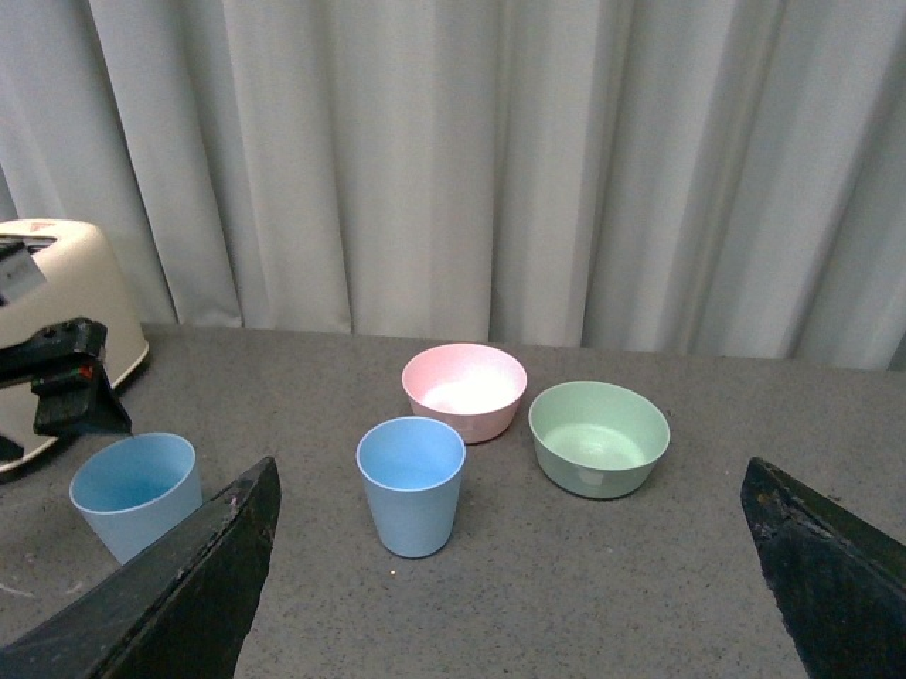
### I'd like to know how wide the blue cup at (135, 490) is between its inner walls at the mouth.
approximately 7.2 centimetres

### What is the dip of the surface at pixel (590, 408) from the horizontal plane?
approximately 70 degrees

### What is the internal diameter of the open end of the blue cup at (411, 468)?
approximately 7.2 centimetres

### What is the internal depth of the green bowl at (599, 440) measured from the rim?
approximately 4.6 centimetres

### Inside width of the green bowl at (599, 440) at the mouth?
approximately 11.4 centimetres

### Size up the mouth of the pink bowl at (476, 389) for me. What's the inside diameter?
approximately 11.6 centimetres

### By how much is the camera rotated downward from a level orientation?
approximately 30 degrees

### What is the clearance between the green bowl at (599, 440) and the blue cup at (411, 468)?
approximately 7.4 centimetres

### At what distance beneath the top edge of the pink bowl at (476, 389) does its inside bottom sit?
approximately 4.4 centimetres

